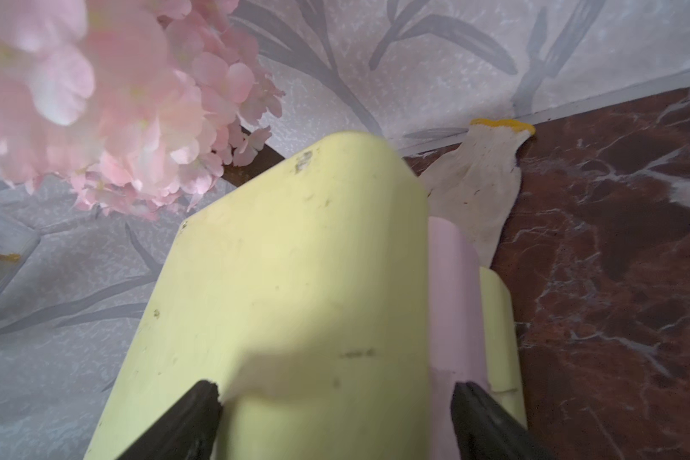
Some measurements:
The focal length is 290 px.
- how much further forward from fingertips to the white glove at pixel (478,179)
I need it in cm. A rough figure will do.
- 26cm
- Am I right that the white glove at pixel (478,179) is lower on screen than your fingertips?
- nope
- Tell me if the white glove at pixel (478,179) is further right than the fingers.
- yep
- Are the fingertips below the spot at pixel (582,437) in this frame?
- nope
